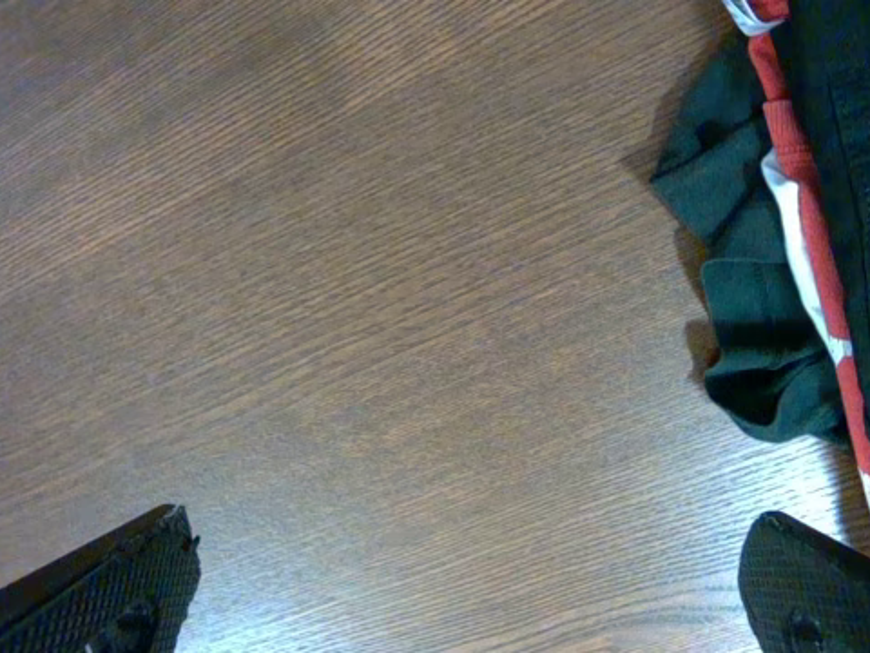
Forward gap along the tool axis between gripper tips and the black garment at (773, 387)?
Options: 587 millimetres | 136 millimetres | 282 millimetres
136 millimetres

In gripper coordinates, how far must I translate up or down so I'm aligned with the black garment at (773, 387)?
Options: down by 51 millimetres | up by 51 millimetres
down by 51 millimetres

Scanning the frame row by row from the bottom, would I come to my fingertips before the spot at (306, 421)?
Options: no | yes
yes

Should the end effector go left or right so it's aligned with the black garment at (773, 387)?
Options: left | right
right

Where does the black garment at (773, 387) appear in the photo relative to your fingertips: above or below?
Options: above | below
above

